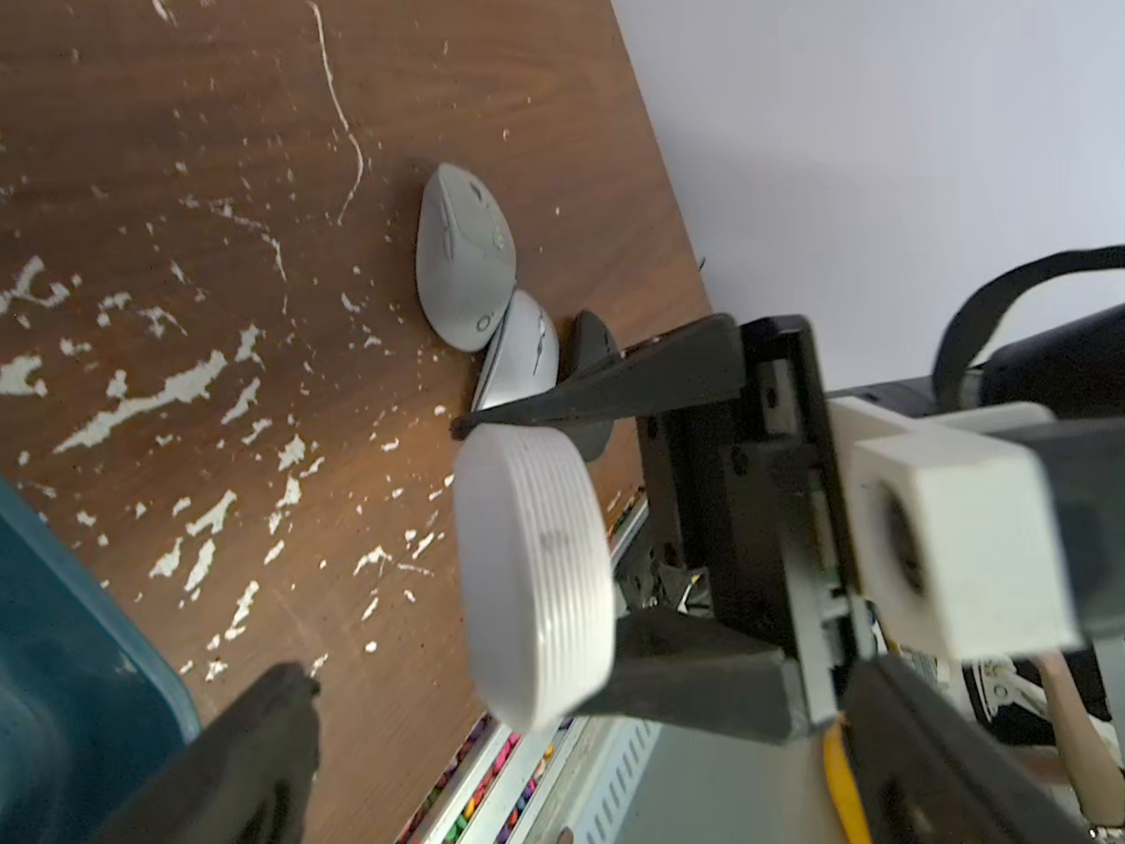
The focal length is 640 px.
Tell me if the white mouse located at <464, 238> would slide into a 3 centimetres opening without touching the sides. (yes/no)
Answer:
No
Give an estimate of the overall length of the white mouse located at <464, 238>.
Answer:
About 10.3 centimetres
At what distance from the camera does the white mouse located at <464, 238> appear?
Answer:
About 36.8 centimetres
